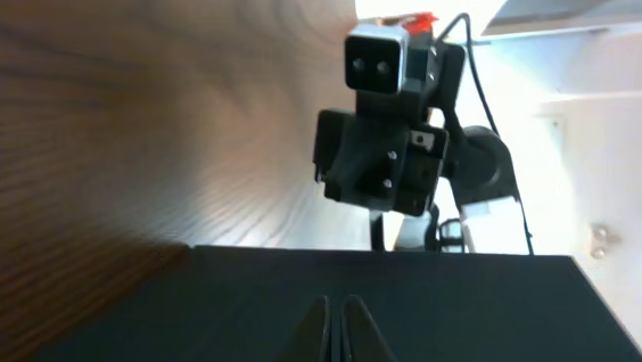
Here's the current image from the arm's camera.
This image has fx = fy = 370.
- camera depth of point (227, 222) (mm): 343
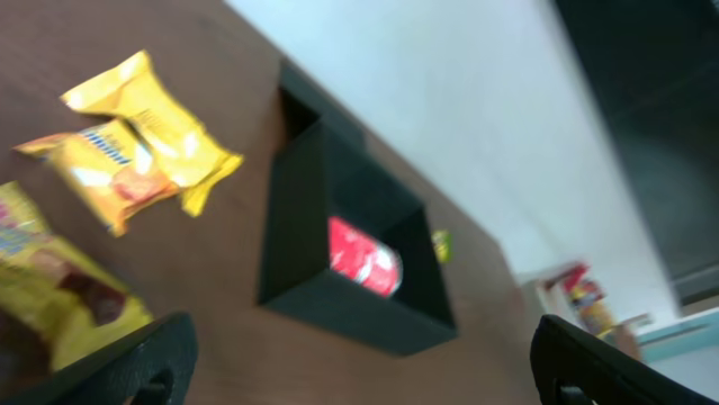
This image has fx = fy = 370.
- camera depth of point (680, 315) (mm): 1558
